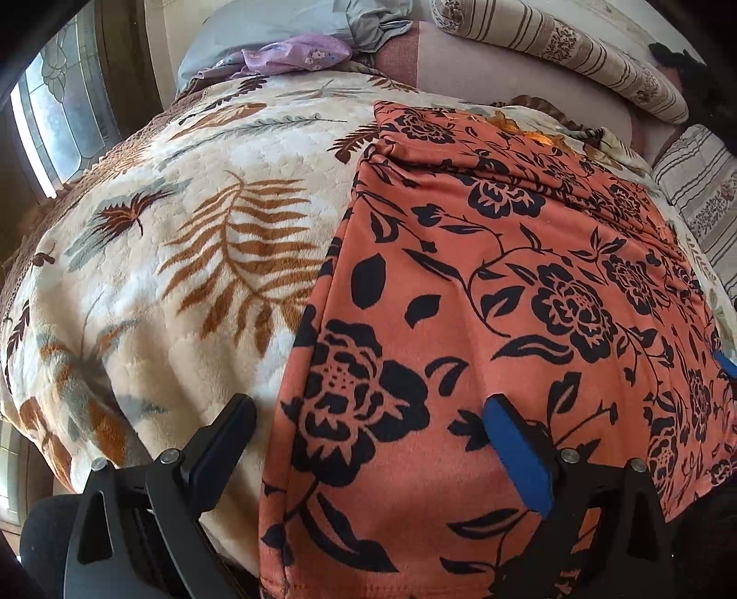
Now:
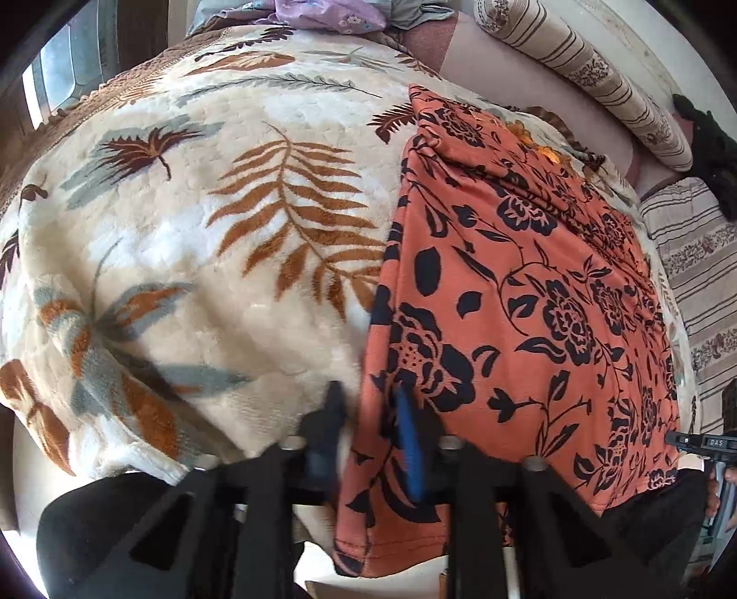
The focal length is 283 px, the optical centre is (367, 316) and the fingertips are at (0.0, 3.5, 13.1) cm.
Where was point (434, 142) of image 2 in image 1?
[388, 148]
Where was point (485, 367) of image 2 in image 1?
[444, 384]
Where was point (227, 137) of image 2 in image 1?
[193, 191]
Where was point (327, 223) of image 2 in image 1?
[265, 254]
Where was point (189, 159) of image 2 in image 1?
[157, 217]
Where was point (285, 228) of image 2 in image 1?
[219, 268]
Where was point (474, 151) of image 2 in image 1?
[439, 148]
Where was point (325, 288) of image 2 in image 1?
[250, 320]
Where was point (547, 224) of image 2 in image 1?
[533, 203]
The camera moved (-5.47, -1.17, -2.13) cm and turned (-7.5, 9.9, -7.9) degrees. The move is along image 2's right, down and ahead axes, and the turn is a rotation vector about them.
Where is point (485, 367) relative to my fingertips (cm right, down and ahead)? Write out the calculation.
Match in image 1: (444, 384)
Lens distortion: small
With the camera's turn undone = (444, 384) rotated by (7.5, -9.9, 7.9) degrees = (385, 351)
Shift in x = 385 - 485 = -100 px
Pixels from centre = 385 - 367 = 18 px
Depth = (focal length * move right - pixels from centre * move ahead) / shift = (283 * (-5.47) - 18 * (-2.13)) / (-100) = (-1548.01 - (-38.34)) / (-100) = -1509.67 / (-100) = 15.1 cm
Right of the camera ≈ 6.8 cm
Down from the camera ≈ 2.9 cm
From the fingertips = (right, down, depth) - fingertips = (6.8, 2.9, 15.1) - (0.0, 3.5, 13.1) = (6.8, -0.6, 2.0) cm
Between the fingers? no
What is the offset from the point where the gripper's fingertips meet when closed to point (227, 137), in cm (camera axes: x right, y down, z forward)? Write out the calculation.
Match in image 1: (193, 191)
Lens distortion: too large to triangulate
Depth ≈ 17.2 cm
Right of the camera ≈ -11.2 cm
Down from the camera ≈ -14.3 cm
From the fingertips = (right, down, depth) - fingertips = (-11.2, -14.3, 17.2) - (0.0, 3.5, 13.1) = (-11.2, -17.8, 4.1) cm
Between the fingers? no
